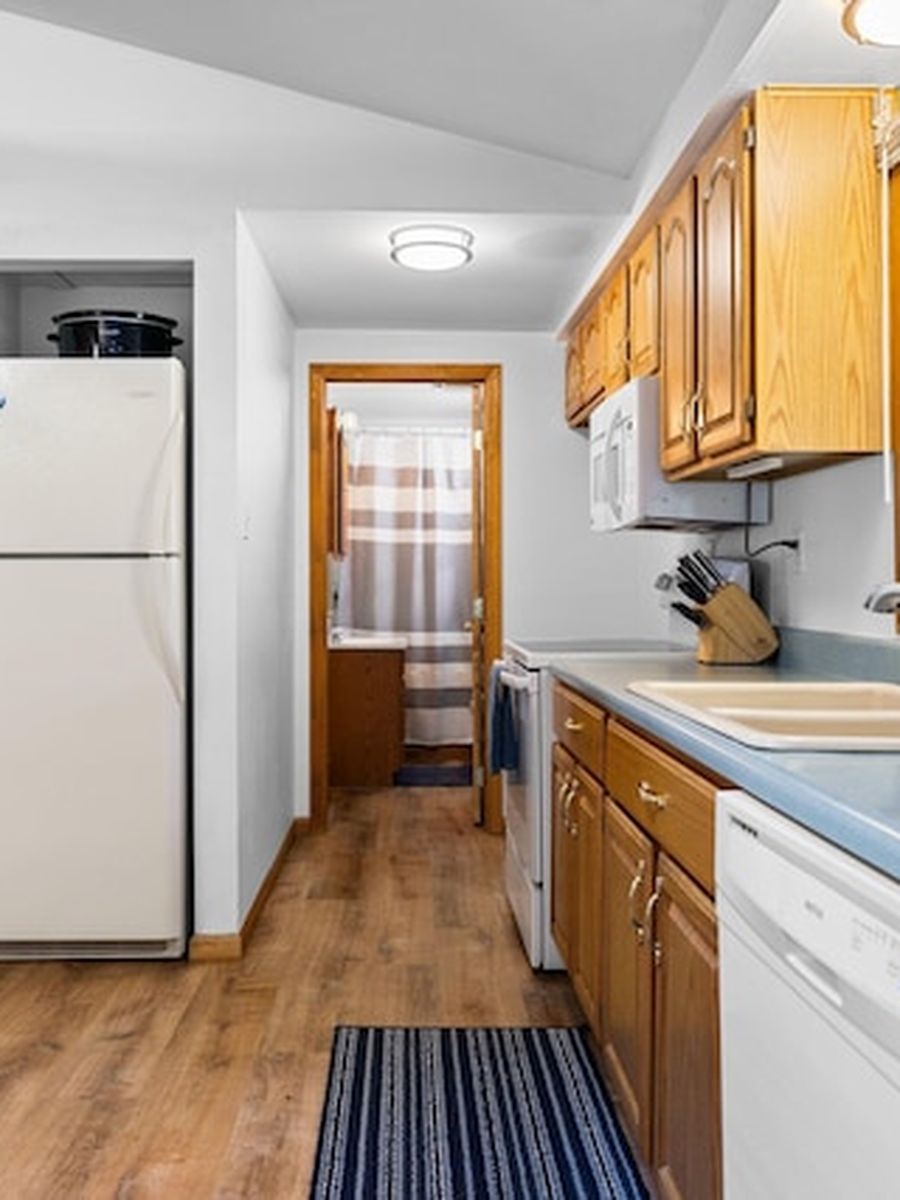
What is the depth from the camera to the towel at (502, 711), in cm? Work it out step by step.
Edges: (503, 664), (503, 772)
Physical size across the line of sight ~ 33.4 cm
Size in the image = 772 - 664 = 108 px
Focal length ~ 1050 px
Depth = focal length * physical size / size in the image = 1050 * 33.4 / 108 = 324.7 cm
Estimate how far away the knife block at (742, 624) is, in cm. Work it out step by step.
Edges: (697, 639), (779, 639)
Physical size across the line of sight ~ 21.4 cm
Size in the image = 779 - 697 = 82 px
Depth = focal length * physical size / size in the image = 1050 * 21.4 / 82 = 274.0 cm
